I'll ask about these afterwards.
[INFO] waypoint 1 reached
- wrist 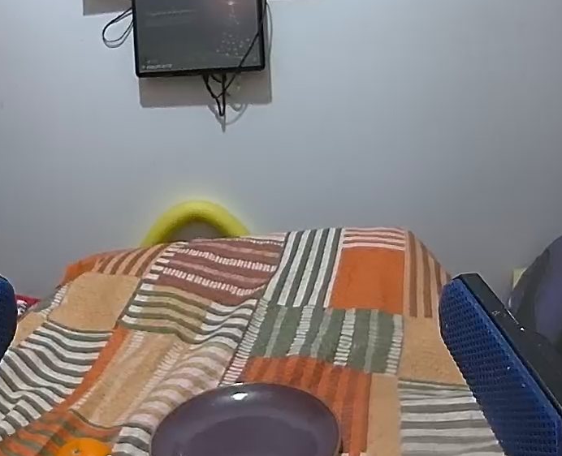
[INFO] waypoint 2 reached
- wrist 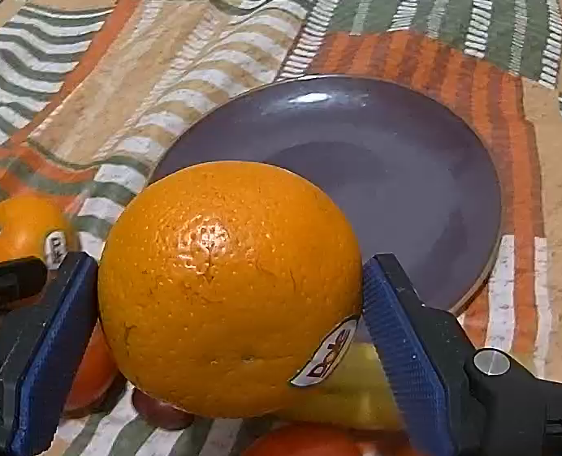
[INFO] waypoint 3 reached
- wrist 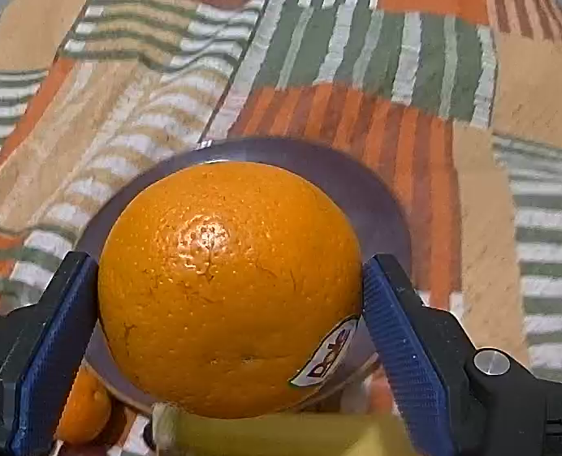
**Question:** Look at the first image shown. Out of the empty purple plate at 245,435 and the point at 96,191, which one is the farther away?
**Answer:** the point at 96,191

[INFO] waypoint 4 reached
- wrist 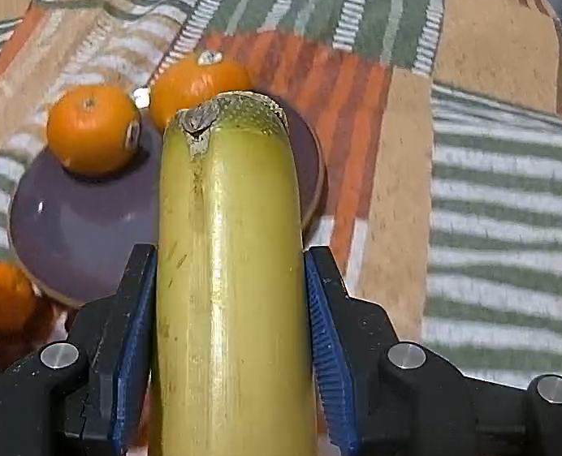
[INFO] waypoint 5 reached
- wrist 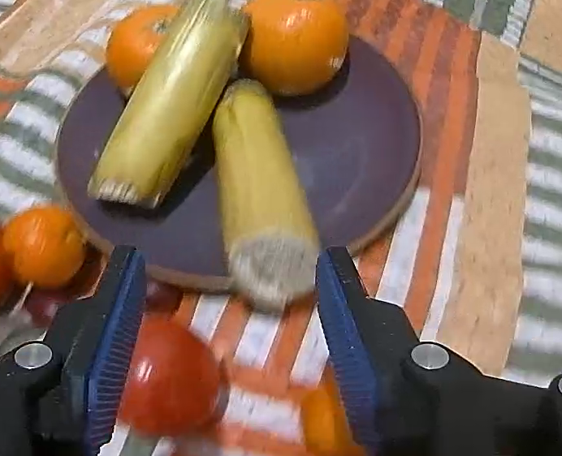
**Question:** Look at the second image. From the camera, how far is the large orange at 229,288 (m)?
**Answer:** 0.103 m

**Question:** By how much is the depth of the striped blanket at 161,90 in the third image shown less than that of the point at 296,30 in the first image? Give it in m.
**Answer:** 1.026 m

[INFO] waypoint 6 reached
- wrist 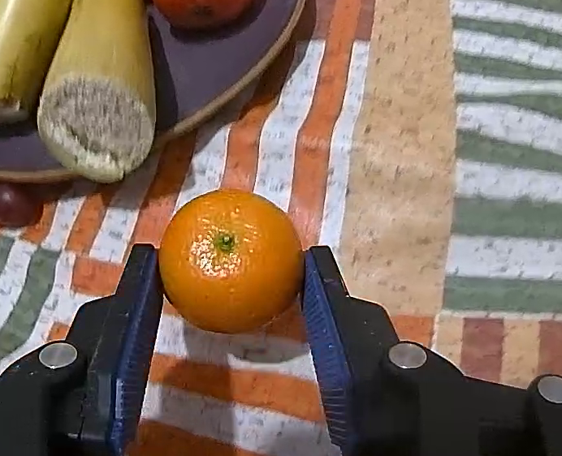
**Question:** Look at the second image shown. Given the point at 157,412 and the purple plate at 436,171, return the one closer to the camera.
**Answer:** the point at 157,412

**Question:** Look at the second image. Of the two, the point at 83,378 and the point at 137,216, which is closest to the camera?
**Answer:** the point at 137,216

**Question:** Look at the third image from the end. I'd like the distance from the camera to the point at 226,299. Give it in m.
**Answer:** 0.095 m

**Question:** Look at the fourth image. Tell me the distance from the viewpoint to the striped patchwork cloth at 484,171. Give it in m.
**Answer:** 0.287 m

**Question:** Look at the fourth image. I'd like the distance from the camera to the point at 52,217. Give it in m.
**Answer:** 0.285 m

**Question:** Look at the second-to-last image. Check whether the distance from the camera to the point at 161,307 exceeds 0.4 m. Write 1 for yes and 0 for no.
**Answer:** 0

